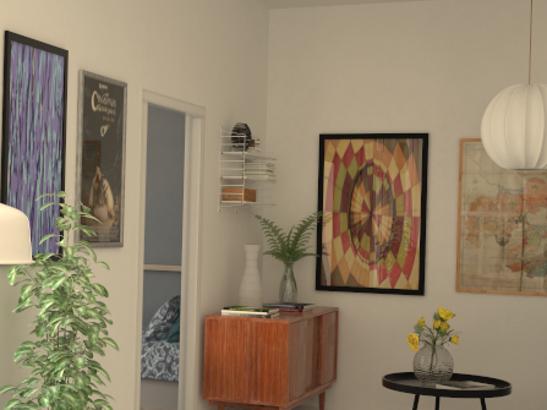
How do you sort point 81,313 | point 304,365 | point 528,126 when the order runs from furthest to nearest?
point 304,365
point 528,126
point 81,313

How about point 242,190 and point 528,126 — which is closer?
point 528,126

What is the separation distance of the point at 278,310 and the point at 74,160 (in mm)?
2181

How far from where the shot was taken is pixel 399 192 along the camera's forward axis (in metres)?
7.76

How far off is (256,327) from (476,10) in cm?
273

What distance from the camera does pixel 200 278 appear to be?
6.80 m

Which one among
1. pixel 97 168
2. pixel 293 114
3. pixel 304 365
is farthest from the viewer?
pixel 293 114

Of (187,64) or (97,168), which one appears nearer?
(97,168)

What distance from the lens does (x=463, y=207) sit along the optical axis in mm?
7625

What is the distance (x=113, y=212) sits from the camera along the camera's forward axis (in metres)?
5.56

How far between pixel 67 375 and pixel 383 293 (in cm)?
377

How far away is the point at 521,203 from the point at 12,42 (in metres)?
4.10

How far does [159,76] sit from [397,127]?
224 cm

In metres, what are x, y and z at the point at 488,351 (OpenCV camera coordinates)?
(1.46, 1.00, 7.57)

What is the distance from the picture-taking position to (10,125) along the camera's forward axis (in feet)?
15.0

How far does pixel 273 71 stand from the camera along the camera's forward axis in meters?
8.07

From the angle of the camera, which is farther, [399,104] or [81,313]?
[399,104]

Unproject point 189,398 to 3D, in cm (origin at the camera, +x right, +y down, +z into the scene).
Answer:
(-53, 121, 674)

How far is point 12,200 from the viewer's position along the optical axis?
4.60 metres

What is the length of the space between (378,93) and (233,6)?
4.13ft

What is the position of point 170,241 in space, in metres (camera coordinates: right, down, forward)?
(-0.79, 0.28, 8.28)

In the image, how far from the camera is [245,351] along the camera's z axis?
6721mm

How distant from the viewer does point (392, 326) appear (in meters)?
7.76
